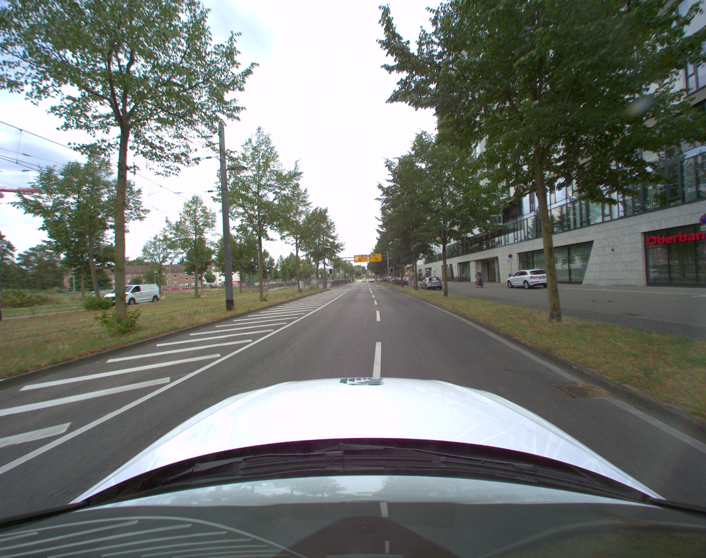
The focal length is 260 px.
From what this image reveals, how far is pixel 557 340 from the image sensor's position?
17.3ft

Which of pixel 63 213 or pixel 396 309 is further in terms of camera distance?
pixel 63 213

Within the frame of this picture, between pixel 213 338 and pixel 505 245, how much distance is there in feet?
119

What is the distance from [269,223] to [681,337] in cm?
1591

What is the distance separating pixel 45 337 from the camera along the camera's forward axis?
7.48 meters

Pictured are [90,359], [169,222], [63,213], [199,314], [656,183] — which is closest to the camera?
[90,359]

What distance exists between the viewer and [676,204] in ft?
50.7

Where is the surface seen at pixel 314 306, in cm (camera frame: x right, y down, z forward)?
(-244, 163, 1486)

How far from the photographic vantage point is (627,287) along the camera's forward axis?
16992 millimetres

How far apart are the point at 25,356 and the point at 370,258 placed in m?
57.5

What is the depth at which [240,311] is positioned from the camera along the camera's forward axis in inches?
476

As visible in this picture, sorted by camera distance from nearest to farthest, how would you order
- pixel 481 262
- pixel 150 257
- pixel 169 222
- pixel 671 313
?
pixel 671 313 < pixel 169 222 < pixel 150 257 < pixel 481 262

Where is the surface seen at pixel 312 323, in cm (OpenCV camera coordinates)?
(-157, 155, 906)

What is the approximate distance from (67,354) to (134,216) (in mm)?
19004

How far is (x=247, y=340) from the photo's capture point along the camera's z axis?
678cm

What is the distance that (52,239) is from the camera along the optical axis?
2625cm

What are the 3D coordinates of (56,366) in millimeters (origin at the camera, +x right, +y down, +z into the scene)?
(-5272, 1543, 4621)

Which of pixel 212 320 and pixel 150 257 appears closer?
pixel 212 320

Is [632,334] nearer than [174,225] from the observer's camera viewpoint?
Yes

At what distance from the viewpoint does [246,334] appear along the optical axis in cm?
753

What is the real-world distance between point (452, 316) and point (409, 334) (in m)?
3.54

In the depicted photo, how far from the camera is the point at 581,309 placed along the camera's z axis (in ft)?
33.4

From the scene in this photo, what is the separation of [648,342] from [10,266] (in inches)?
4912
